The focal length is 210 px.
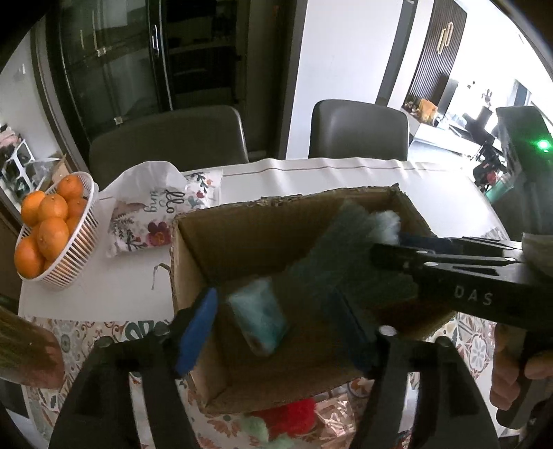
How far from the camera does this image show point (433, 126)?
1761 millimetres

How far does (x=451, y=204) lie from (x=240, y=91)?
1335 mm

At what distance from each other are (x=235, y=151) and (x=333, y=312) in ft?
1.291

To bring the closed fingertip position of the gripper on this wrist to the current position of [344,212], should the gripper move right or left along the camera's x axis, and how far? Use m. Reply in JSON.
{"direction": "right", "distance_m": 0.061}

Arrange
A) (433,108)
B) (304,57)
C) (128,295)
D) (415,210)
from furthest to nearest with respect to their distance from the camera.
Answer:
(433,108)
(304,57)
(128,295)
(415,210)

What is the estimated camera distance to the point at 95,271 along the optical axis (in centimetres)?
26.7

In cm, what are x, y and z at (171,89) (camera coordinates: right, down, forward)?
(-60.7, -86.6, 93.5)

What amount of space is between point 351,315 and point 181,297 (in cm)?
10.8

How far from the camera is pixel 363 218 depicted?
166 millimetres

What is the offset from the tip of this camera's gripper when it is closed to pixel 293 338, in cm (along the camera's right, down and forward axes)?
(2.4, 9.2, 10.6)

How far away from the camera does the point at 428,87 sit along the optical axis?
64.02 inches

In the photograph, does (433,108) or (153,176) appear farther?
(433,108)

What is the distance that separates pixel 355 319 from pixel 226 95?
58.92 inches

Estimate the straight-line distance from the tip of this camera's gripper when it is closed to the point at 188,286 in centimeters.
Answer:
7.3

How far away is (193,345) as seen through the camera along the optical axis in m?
0.078

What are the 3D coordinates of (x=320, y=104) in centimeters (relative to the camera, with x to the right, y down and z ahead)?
(11.3, -31.5, 43.3)

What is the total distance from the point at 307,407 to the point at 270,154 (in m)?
1.594

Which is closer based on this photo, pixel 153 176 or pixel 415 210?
pixel 415 210

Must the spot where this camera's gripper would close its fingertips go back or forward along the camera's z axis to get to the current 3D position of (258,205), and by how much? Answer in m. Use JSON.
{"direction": "forward", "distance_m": 0.040}

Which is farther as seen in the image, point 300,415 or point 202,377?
point 300,415

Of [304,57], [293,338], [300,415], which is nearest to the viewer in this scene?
[300,415]

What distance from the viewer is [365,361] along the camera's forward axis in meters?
0.065

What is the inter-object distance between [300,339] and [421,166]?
607 mm

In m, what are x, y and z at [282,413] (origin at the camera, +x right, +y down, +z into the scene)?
(0.008, 0.170, 0.150)

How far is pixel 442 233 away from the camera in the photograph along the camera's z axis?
374 millimetres

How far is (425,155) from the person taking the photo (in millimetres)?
1971

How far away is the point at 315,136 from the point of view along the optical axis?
1.544 ft
